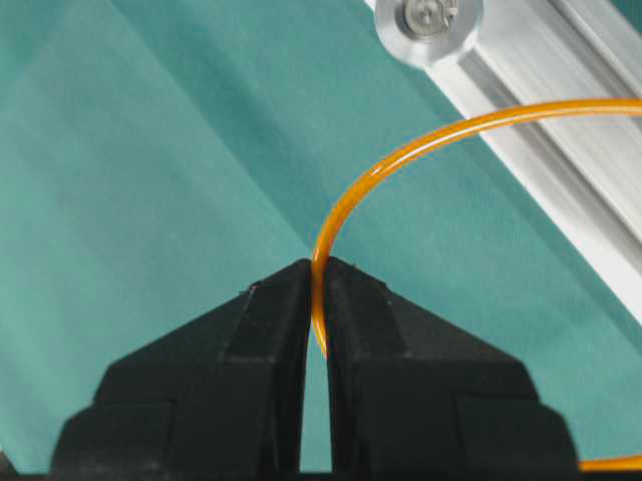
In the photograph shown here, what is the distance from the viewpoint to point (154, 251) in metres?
0.329

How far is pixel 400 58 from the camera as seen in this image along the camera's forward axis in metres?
0.198

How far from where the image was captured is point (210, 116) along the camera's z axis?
0.995 ft

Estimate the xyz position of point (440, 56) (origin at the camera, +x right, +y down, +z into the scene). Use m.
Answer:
(0.037, -0.057, 0.191)

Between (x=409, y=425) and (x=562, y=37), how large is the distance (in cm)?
19.1

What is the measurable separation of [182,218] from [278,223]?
2.05 inches

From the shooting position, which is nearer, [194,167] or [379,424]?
[379,424]

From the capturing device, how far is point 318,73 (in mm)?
281

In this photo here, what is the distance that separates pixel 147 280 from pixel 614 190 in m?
0.221

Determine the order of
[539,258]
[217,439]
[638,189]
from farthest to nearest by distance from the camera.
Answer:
[539,258] > [638,189] > [217,439]

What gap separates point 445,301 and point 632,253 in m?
0.079

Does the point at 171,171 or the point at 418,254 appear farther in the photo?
the point at 171,171

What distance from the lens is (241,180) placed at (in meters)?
0.304

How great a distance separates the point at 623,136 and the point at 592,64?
2.7 cm

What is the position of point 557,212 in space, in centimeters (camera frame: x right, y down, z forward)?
(8.5, -1.3, 23.1)

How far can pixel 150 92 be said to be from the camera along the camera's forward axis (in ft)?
1.023

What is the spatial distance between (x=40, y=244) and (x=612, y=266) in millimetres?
282

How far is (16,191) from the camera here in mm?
350

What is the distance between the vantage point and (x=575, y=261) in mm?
256

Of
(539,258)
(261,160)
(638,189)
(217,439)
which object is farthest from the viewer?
(261,160)

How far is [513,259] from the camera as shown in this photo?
264mm

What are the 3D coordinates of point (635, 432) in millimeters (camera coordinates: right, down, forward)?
(127, 72, 258)

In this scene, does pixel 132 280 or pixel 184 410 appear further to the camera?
pixel 132 280
